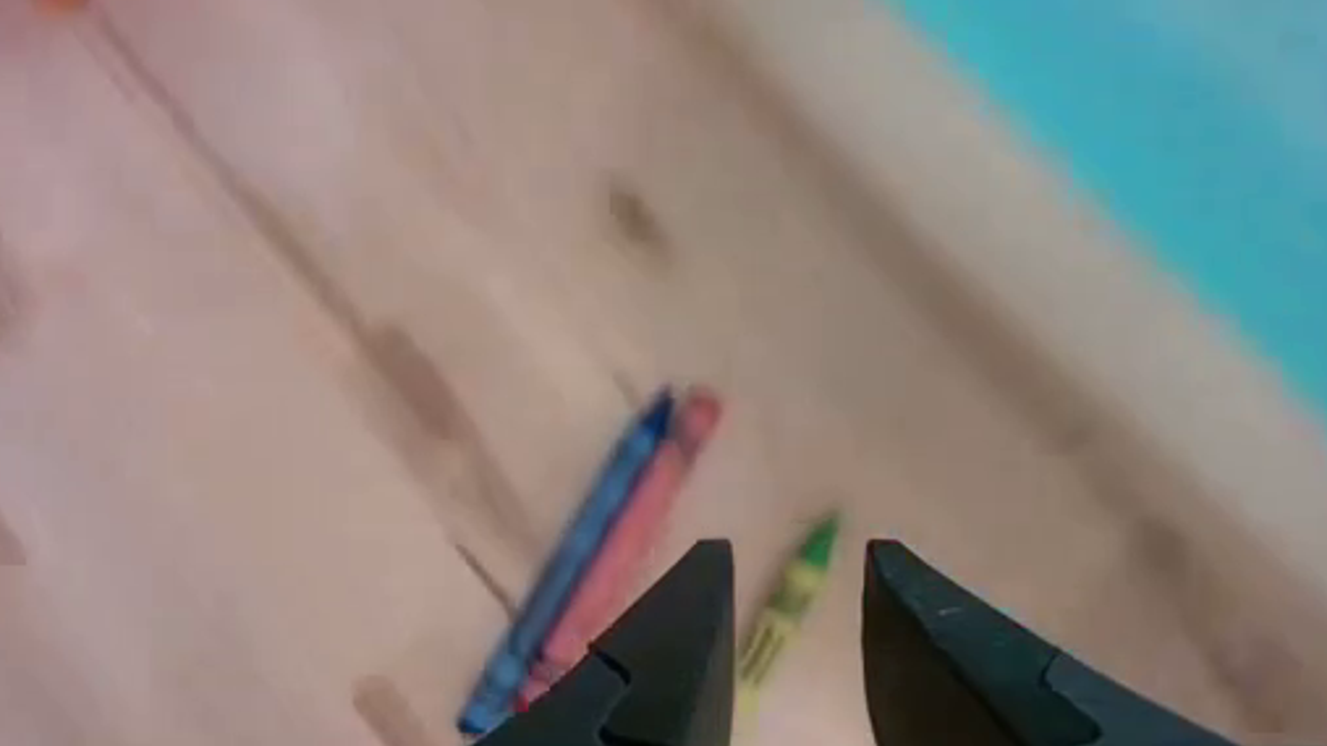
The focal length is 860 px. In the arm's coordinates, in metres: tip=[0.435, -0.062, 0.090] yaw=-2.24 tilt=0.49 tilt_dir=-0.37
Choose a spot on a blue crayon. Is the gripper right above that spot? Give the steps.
Blue crayon: at (577, 556)
Going straight down, the gripper lands at: (840, 566)
Gap right in the picture ≈ -0.059 m
Gap up in the picture ≈ 0.003 m
Picture right, in the arm's axes = (cos(yaw), sin(yaw)) = (cos(-2.24), sin(-2.24)) = (-0.620, -0.784)
Picture up, in the arm's axes = (-sin(yaw), cos(yaw)) = (0.784, -0.620)
Move = gap right × picture right + gap up × picture up = -0.059 × (-0.620, -0.784) + 0.003 × (0.784, -0.620) = (0.039, 0.044) m
Goal = tip + move = (0.435, -0.062) + (0.039, 0.044) = (0.474, -0.018) m
Length of the move = √(0.039² + 0.044²) = 0.059 m
Lined up (within 0.02 m)? 0.059 ≥ 0.02, so no
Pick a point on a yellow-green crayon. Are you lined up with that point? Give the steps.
Yellow-green crayon: at (786, 600)
Going straight down, the gripper lands at: (840, 566)
Gap right in the picture ≈ -0.012 m
Gap up in the picture ≈ -0.007 m
Picture right, in the arm's axes = (cos(yaw), sin(yaw)) = (cos(-2.24), sin(-2.24)) = (-0.620, -0.784)
Picture up, in the arm's axes = (-sin(yaw), cos(yaw)) = (0.784, -0.620)
Move = gap right × picture right + gap up × picture up = -0.012 × (-0.620, -0.784) + (-0.007) × (0.784, -0.620) = (0.002, 0.014) m
Goal = tip + move = (0.435, -0.062) + (0.002, 0.014) = (0.437, -0.048) m
Length of the move = √(0.002² + 0.014²) = 0.014 m
Lined up (within 0.02 m)? 0.014 < 0.02, so yes
